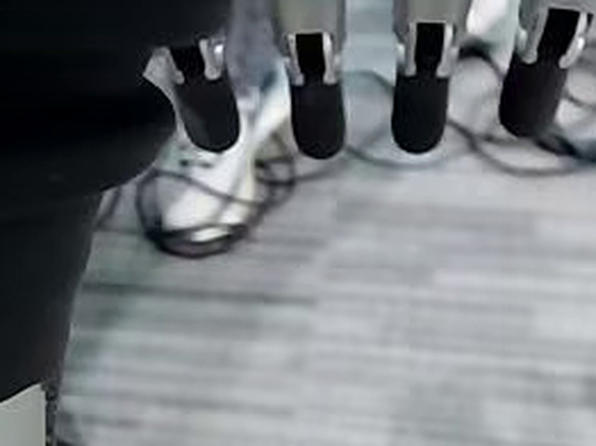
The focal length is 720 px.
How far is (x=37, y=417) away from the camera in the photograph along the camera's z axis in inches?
3.08

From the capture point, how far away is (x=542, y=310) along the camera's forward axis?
691 millimetres

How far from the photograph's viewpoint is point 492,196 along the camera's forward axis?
0.773 meters

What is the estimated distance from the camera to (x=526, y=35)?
16.8 cm

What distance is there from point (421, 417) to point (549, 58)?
53.9 centimetres

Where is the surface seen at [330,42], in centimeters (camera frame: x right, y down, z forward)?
(0.9, -4.4, 18.0)

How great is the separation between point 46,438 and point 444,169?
753mm

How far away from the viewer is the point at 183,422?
709 millimetres

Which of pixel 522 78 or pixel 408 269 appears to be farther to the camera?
pixel 408 269

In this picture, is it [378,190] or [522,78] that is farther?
[378,190]

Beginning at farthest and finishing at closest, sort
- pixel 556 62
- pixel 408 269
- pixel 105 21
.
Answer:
pixel 408 269 > pixel 556 62 > pixel 105 21

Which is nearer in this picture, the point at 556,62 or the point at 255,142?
the point at 556,62

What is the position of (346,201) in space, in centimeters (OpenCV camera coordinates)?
(5.6, -2.4, 80.9)

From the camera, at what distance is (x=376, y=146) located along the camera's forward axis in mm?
840

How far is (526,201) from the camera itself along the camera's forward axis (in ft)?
2.496

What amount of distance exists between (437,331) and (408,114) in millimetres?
517

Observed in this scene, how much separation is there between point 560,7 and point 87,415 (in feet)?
2.230

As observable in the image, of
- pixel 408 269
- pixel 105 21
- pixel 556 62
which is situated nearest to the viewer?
pixel 105 21

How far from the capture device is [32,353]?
7.3cm

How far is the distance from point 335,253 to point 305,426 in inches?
7.53

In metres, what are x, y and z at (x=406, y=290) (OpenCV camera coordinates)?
(0.113, 0.070, 0.735)

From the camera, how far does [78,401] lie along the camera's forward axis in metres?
0.746

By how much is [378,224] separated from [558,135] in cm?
23.1
